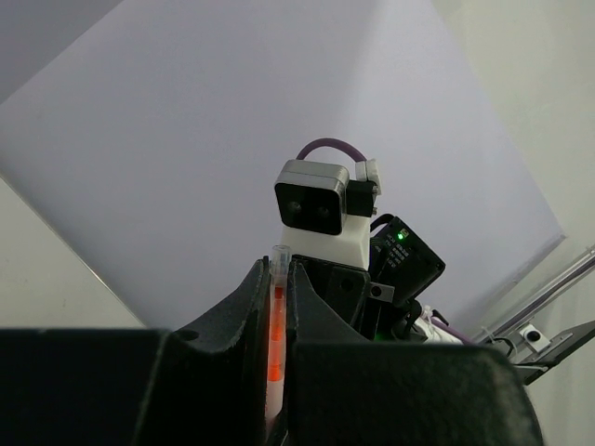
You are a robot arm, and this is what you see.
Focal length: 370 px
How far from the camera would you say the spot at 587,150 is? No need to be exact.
85 cm.

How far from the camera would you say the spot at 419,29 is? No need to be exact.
74 cm.

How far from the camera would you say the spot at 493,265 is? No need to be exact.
85 cm.

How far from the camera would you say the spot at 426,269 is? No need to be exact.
28 cm.

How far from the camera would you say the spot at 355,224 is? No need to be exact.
23 cm.

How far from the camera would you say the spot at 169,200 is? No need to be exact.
74 cm.

